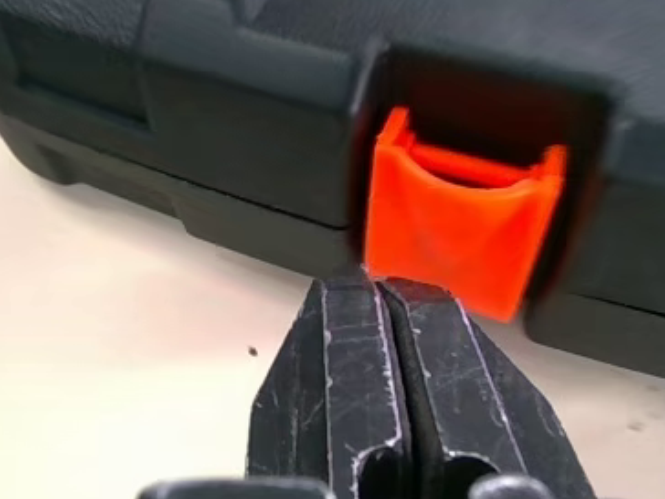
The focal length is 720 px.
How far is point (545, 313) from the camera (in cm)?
13.0
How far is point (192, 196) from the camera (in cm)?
14.4
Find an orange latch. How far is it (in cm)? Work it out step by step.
Pixel: (455, 222)
Edge pixels: (369, 193), (545, 237)
Apparent size = sqrt((545 - 369)^2 + (237 - 193)^2) = 181 px
Actual size ≈ 2.8 cm
Distance from the camera = focal length * actual size / apparent size = 720 * 2.8 / 181 = 11.1 cm
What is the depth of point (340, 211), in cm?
12.6
